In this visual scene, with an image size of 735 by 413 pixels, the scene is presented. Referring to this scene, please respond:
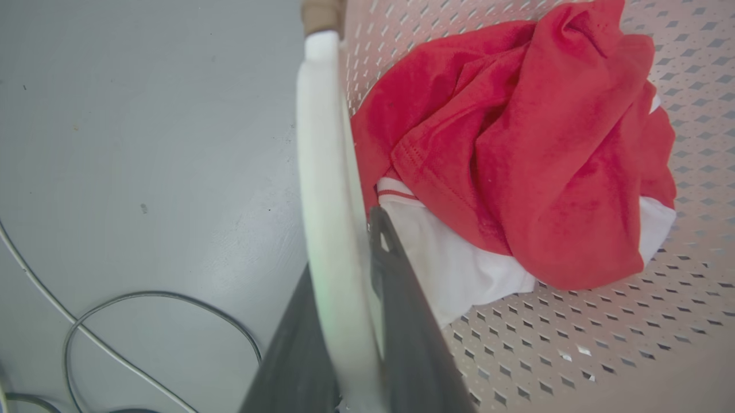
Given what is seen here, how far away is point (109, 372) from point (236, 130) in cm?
42.8

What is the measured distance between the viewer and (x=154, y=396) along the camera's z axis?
42.4 centimetres

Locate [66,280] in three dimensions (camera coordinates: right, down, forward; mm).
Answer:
(-445, 124, 396)

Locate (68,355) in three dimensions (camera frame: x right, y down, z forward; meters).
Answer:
(-0.462, 0.245, 0.405)

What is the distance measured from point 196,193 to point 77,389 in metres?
0.389

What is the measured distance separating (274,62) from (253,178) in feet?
0.513

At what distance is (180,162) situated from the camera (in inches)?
14.96

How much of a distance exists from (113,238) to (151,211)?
0.242 ft

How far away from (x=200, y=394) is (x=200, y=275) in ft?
0.656

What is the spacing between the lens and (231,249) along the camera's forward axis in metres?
0.405

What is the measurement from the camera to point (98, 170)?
0.376 meters

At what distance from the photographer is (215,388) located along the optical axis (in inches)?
16.88

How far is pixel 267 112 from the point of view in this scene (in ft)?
1.236

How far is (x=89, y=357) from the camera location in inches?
16.01

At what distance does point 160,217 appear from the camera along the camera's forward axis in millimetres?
391

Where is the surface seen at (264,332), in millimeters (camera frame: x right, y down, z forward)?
(-152, 202, 418)

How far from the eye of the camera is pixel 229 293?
16.23 inches

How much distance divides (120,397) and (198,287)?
235mm
